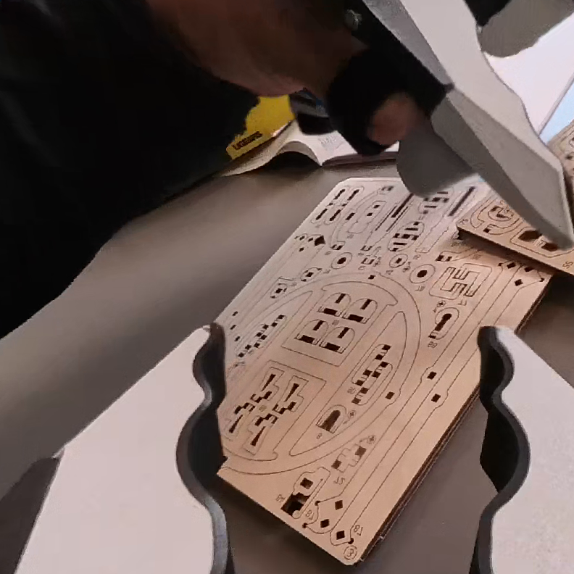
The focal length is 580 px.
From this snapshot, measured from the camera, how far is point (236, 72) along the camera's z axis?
272 millimetres

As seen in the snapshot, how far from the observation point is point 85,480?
0.086m

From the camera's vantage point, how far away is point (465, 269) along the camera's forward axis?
9.53 inches

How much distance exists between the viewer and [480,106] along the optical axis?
0.190 meters

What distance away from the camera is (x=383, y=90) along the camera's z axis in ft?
0.736

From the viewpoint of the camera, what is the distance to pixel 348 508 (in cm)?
18.5

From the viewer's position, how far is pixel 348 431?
21.1 centimetres

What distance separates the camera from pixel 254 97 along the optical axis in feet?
0.997
